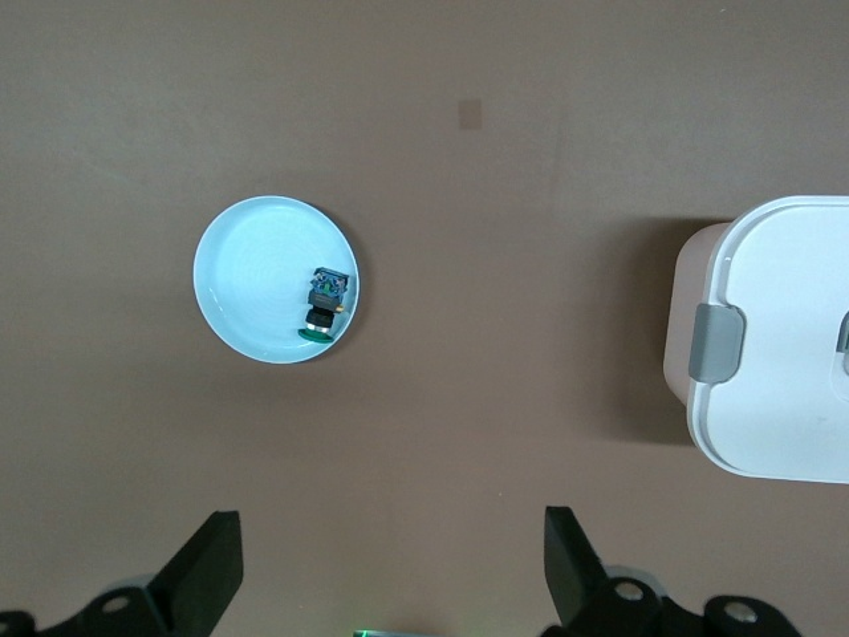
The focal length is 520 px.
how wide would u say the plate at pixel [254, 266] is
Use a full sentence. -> The plate at pixel [254, 266] measures 18.7 cm across.
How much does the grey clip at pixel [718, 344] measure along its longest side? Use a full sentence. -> At full length, the grey clip at pixel [718, 344] measures close to 6.2 cm.
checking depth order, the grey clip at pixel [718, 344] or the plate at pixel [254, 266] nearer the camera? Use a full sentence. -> Between the grey clip at pixel [718, 344] and the plate at pixel [254, 266], the lens is nearest to the grey clip.
